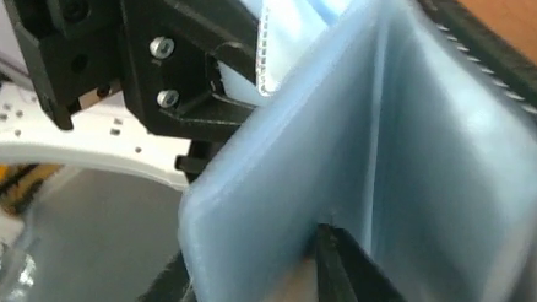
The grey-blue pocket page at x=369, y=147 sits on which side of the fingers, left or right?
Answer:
right
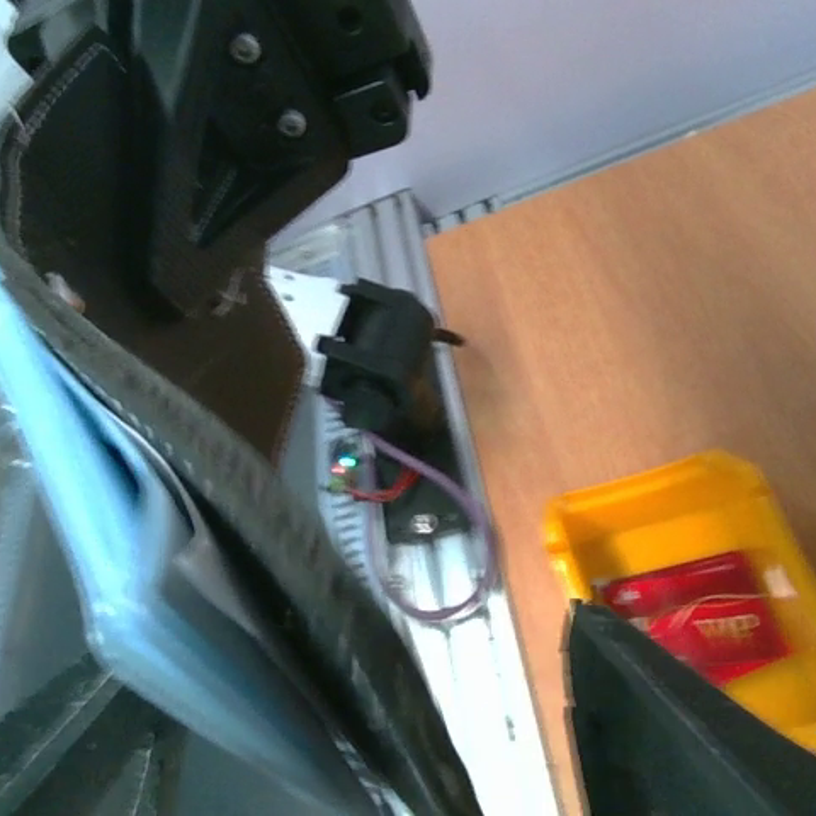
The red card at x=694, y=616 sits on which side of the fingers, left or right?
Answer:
right
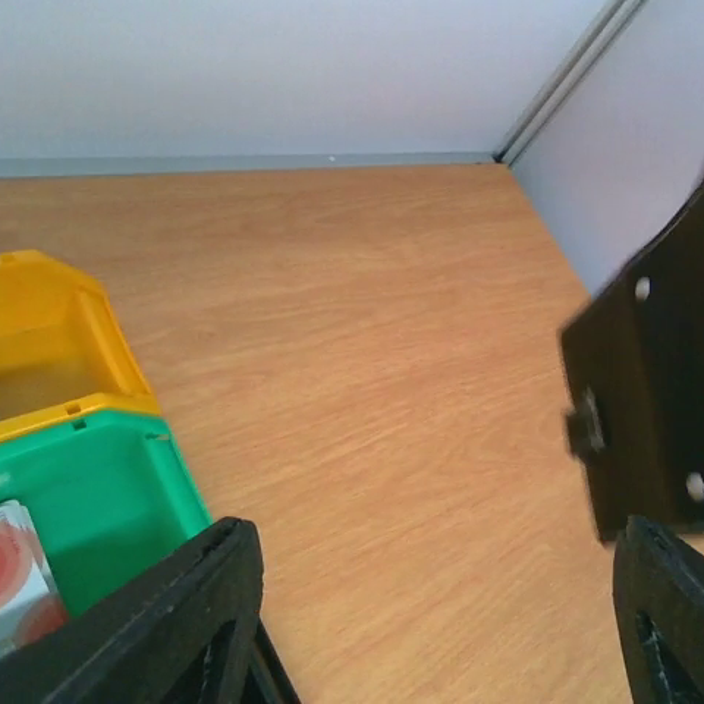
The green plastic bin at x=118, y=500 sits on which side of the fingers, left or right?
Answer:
left
